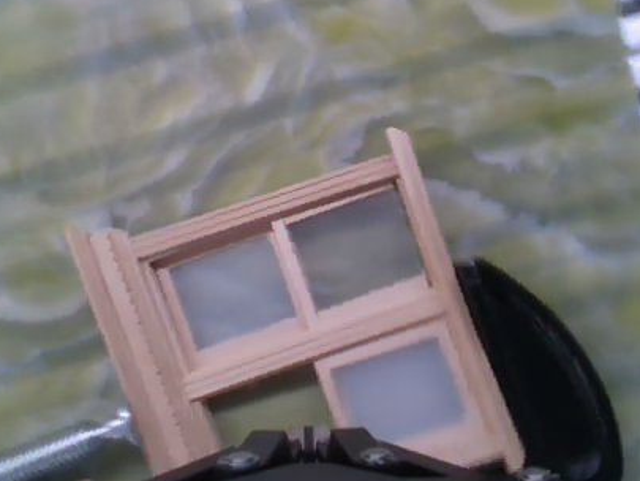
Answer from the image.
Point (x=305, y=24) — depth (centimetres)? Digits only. 30.9
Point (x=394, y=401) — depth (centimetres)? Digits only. 30.5
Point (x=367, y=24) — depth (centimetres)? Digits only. 30.8
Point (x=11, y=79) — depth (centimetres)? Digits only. 31.7
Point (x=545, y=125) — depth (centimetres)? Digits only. 30.7
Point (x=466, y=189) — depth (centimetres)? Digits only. 30.9
